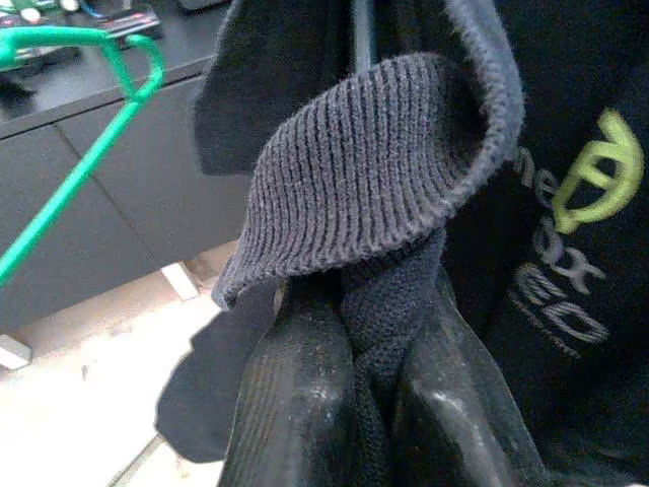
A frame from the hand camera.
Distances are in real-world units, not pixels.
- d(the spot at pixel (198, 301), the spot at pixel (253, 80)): 35.7 in
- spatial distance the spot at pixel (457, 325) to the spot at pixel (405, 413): 0.6 in
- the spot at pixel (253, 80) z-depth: 4.3 in
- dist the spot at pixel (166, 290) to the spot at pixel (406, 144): 39.7 in
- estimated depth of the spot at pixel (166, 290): 38.5 in
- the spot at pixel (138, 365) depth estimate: 34.3 in
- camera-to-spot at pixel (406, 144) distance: 2.4 in
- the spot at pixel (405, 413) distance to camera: 2.3 in
